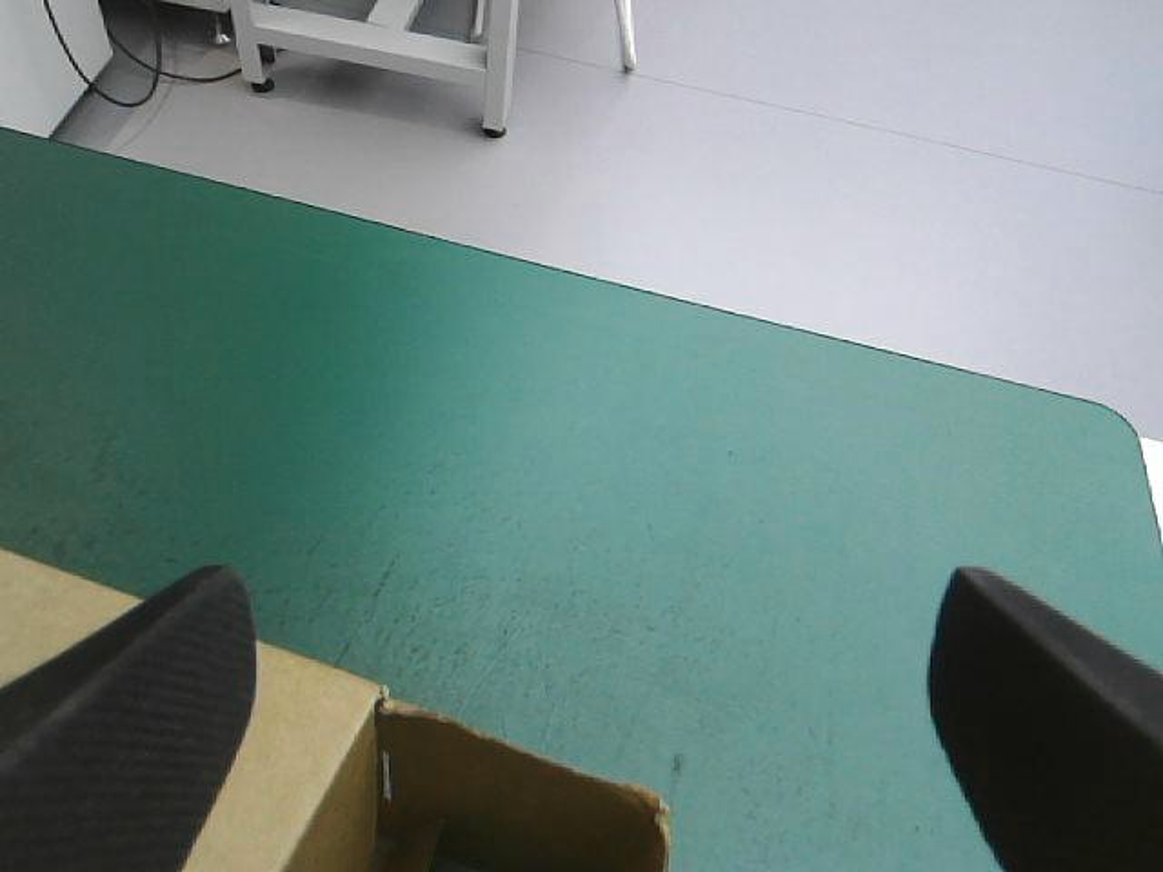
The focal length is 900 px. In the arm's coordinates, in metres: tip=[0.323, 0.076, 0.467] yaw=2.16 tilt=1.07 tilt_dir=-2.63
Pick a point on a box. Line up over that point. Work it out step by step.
Box: pixel (349, 776)
Where the gripper would land: below the image
Gap right in the image ≈ -0.048 m
Gap up in the image ≈ 0.044 m
Image right, in the arm's axes = (cos(yaw), sin(yaw)) = (cos(2.16), sin(2.16)) = (-0.556, 0.831)
Image up, in the arm's axes = (-sin(yaw), cos(yaw)) = (-0.831, -0.556)
Move = gap right · image right + gap up · image up = -0.048 · (-0.556, 0.831) + 0.044 · (-0.831, -0.556) = (-0.010, -0.064) m
Target = tip + move = (0.323, 0.076) + (-0.010, -0.064) = (0.313, 0.012) m
Length of the move = √((-0.010)² + (-0.064)²) = 0.065 m
Lined up before moving (within 0.02 m)? 0.065 ≥ 0.02, so no
